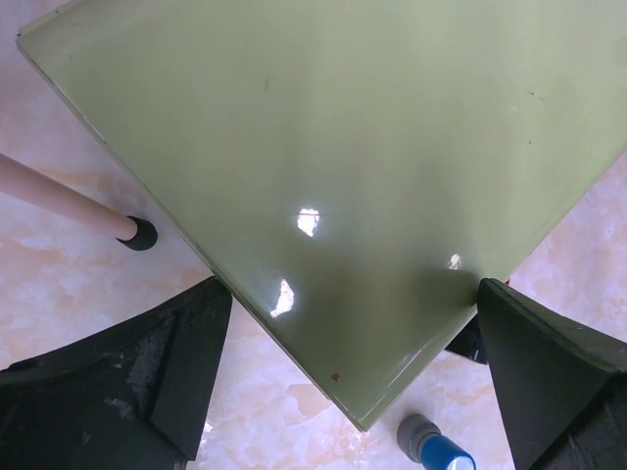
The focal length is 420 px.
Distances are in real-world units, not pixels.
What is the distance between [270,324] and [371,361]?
35 mm

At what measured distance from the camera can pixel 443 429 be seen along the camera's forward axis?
0.343m

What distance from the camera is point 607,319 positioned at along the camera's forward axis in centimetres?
39.0

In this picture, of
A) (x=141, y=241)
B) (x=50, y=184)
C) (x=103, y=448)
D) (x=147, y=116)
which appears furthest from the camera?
(x=141, y=241)

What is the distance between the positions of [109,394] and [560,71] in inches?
6.99

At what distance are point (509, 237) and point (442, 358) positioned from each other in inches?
8.94

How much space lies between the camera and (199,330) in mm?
123

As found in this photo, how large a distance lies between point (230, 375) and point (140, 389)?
0.222 m

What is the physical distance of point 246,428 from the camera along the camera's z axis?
30.4 centimetres

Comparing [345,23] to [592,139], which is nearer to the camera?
[345,23]

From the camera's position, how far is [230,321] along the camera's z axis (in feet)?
0.993

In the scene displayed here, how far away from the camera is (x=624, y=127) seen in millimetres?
163

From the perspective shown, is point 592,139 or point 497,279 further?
point 592,139

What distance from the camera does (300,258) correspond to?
13.0 cm

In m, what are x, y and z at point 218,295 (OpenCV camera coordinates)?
(-0.030, 0.019, 0.139)

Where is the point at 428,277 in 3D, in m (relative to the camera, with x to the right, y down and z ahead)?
(0.038, 0.014, 0.138)

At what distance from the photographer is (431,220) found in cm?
13.9
